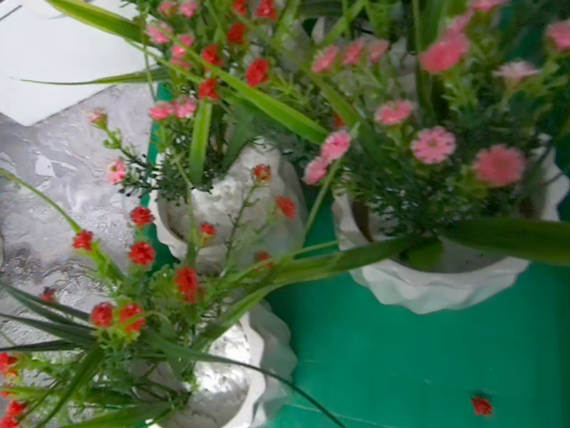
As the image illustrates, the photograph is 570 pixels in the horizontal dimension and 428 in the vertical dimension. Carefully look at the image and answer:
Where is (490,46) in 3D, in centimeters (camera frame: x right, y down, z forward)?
(5.7, -4.6, 14.0)

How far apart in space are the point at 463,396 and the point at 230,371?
13.0cm

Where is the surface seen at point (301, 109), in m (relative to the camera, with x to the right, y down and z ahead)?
(0.004, -0.038, 0.164)

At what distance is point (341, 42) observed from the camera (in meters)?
0.162

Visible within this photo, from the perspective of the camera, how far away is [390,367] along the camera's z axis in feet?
0.840

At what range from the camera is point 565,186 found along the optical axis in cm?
19.3

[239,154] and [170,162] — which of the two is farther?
[239,154]

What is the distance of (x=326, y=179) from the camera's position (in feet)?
0.499

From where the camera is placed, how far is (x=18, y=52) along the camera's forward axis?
11.80 inches

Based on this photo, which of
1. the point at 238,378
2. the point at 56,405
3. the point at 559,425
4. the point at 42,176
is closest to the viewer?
the point at 56,405

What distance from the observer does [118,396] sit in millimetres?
156

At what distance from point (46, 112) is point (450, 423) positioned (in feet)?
1.376

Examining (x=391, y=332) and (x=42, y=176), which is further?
(x=42, y=176)

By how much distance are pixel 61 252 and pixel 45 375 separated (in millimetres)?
216

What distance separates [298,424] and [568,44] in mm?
217

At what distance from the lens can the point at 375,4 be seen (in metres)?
0.169

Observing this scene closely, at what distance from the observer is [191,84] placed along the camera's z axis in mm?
166

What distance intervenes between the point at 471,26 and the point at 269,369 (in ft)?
0.515

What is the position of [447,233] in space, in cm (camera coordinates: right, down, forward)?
(6.1, 0.8, 17.9)

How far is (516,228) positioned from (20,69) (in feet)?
1.238

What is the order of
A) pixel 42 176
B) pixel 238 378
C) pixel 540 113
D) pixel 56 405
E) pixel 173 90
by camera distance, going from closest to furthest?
pixel 56 405 → pixel 540 113 → pixel 173 90 → pixel 238 378 → pixel 42 176

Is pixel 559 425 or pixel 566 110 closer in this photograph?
pixel 566 110

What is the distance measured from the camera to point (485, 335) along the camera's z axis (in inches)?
9.99
